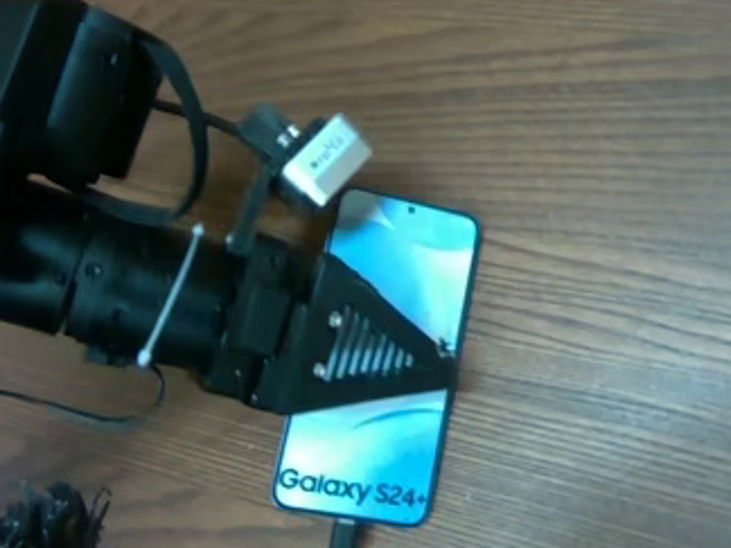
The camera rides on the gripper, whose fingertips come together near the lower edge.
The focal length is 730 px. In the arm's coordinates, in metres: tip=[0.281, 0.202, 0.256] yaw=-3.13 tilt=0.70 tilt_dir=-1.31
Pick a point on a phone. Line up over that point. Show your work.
Phone: at (357, 465)
Spot straight below the gripper: (593, 470)
Gap right in the picture ≈ -0.111 m
Gap up in the picture ≈ 0.001 m
Picture right, in the arm's axes = (cos(yaw), sin(yaw)) = (cos(-3.13), sin(-3.13)) = (-1.000, -0.012)
Picture up, in the arm's axes = (-sin(yaw), cos(yaw)) = (0.012, -1.000)
Move = gap right * picture right + gap up * picture up = -0.111 * (-1.000, -0.012) + 0.001 * (0.012, -1.000) = (0.111, 0.000) m
New position = tip + move = (0.281, 0.202) + (0.111, 0.000) = (0.392, 0.202) m
Distance to move = sqrt(0.111^2 + 0.000^2) = 0.111 m
Lined up before moving (within 0.02 m)? 0.111 >= 0.02, so no
